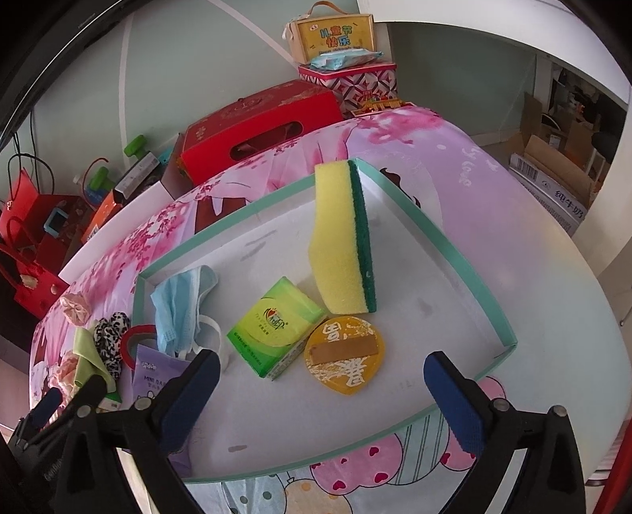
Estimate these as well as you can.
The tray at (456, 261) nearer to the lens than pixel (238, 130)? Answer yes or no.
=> yes
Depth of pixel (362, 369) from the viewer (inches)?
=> 5.4 inches
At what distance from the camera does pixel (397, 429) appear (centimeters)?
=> 10.7 centimeters
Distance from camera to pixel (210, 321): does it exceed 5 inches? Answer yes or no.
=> yes
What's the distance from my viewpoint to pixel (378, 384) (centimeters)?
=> 14.3 centimeters
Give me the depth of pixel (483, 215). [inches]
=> 8.0 inches
